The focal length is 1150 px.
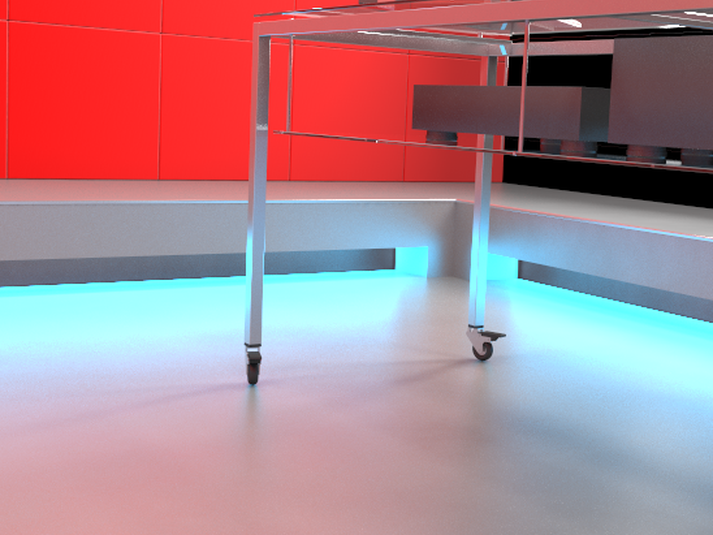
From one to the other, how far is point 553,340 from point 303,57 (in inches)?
75.6

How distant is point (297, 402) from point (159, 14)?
7.39 ft

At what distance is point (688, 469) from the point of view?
1.74 meters

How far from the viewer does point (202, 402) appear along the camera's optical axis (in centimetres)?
207

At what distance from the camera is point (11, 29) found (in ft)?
12.3

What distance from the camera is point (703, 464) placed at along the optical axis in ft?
5.82

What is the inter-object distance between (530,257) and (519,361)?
37.6 inches

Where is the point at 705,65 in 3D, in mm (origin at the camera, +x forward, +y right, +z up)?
(1397, 434, 251)

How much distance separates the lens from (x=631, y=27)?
1.91 metres

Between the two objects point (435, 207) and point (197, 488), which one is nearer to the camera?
point (197, 488)

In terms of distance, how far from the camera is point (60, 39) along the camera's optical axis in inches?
151

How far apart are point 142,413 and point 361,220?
5.41ft

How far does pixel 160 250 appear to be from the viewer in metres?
3.24

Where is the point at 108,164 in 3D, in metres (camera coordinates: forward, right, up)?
(3.96, -0.83, 0.35)

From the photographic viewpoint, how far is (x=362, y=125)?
4428mm

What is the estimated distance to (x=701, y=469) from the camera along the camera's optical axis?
175 centimetres

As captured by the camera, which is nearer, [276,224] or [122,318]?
[122,318]

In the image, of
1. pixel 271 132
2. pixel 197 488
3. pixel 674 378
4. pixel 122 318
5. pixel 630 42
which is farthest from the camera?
pixel 271 132

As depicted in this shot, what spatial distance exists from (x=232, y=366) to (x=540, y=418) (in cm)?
67

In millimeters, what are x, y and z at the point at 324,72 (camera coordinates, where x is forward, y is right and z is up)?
(4316, -117, 728)

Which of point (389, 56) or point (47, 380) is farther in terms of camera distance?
point (389, 56)

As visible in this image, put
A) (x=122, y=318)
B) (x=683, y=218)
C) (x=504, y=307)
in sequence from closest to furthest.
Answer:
(x=122, y=318) → (x=504, y=307) → (x=683, y=218)

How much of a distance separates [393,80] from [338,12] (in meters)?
2.56
